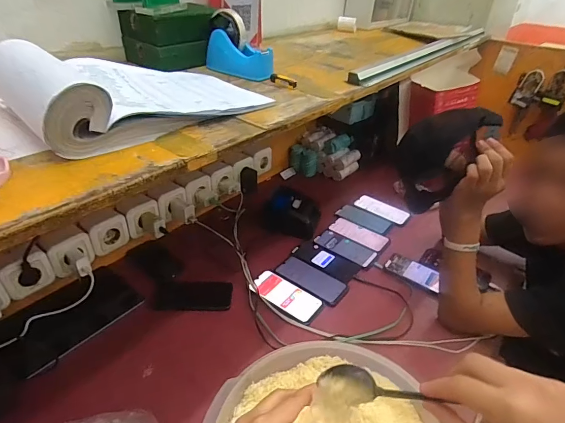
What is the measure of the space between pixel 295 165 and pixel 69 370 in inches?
34.49

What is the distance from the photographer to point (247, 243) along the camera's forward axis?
98.0 centimetres

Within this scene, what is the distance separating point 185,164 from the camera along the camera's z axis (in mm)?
455

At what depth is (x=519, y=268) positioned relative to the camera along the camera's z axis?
0.938 meters

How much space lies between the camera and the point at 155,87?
1.968 feet

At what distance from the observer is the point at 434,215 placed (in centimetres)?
105.6

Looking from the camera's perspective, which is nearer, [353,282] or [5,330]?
[5,330]

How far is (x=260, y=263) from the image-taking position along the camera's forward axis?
0.940 meters

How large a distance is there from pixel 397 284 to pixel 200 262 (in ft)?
1.591

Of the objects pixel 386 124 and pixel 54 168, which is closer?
pixel 54 168

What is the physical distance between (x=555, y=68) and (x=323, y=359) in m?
1.440

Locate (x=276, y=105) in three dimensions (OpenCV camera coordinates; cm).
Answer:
(-1.0, -17.7, 62.8)

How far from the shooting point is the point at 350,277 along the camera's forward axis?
91.1 cm

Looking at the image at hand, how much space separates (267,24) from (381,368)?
1.165m

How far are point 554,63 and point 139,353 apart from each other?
160.4 centimetres

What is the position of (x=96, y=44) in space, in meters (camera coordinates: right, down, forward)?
(-0.350, -0.314, 0.718)

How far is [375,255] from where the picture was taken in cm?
96.2

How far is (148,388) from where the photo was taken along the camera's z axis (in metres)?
0.709

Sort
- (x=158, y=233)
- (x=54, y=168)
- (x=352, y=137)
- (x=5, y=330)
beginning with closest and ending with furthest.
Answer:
(x=54, y=168) → (x=5, y=330) → (x=158, y=233) → (x=352, y=137)

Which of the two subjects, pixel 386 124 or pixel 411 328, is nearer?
pixel 411 328

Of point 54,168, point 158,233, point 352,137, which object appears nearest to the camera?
point 54,168

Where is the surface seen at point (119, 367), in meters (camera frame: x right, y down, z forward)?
(-0.306, 0.293, 0.714)

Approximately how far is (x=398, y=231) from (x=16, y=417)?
0.934 meters
